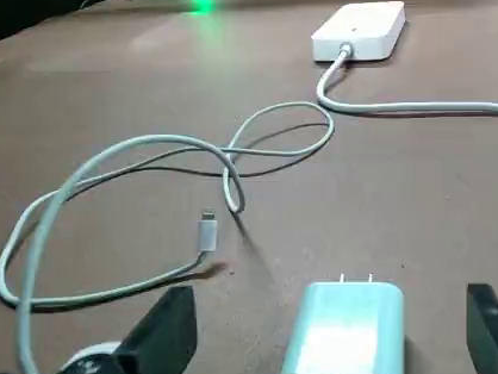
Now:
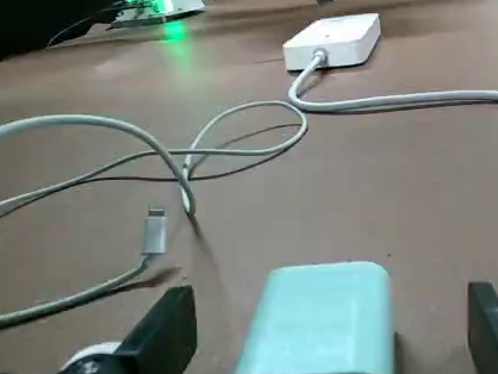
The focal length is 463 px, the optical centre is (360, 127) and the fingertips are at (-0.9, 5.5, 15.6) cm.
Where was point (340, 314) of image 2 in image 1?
[364, 328]
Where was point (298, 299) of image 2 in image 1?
[331, 311]
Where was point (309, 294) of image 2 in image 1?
[339, 308]
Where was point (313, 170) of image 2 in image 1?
[341, 176]
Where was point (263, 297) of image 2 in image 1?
[303, 306]
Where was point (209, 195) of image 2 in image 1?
[250, 194]
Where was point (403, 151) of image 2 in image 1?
[421, 163]
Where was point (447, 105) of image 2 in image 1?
[465, 115]
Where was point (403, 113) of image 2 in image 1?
[424, 120]
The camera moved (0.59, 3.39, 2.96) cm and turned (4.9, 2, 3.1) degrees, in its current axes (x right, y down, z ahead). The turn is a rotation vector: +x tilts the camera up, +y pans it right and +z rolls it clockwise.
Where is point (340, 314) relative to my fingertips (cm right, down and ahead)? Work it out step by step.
In image 1: (364, 328)
Lens distortion: small
Without the rotation = (364, 328) rotated by (-4.9, -2, -3.1) degrees = (360, 377)
Parallax in y = 377 - 314 = 63 px
Pixels from centre = 377 - 127 = 250 px
Depth = (focal length * move down - pixels from centre * move ahead) / parallax = (463 * 3.39 - 250 * 2.96) / 63 = (1569.57 - 740) / 63 = 829.57 / 63 = 13.2 cm
Right of the camera = (x - centre x) * depth / focal length = (340 - 360) * 13.2 / 463 = -0.6 cm
Down from the camera = (y - centre y) * depth / focal length = (314 - 127) * 13.2 / 463 = 5.3 cm
Offset = (right, down, depth) - fingertips = (-0.6, 5.3, 13.2) - (-0.9, 5.5, 15.6) = (0.3, -0.2, -2.4) cm
Between the fingers? yes
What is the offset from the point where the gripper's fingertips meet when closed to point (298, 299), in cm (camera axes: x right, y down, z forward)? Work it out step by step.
In image 1: (331, 311)
Lens distortion: small
Without the rotation = (331, 311) rotated by (-4.9, -2, -3.1) degrees = (325, 361)
Parallax in y = 361 - 299 = 62 px
Pixels from centre = 361 - 127 = 234 px
Depth = (focal length * move down - pixels from centre * move ahead) / parallax = (463 * 3.39 - 234 * 2.96) / 62 = (1569.57 - 692.64) / 62 = 876.93 / 62 = 14.1 cm
Right of the camera = (x - centre x) * depth / focal length = (298 - 360) * 14.1 / 463 = -1.9 cm
Down from the camera = (y - centre y) * depth / focal length = (299 - 127) * 14.1 / 463 = 5.2 cm
Offset = (right, down, depth) - fingertips = (-1.9, 5.2, 14.1) - (-0.9, 5.5, 15.6) = (-1.0, -0.3, -1.5) cm
Between the fingers? yes
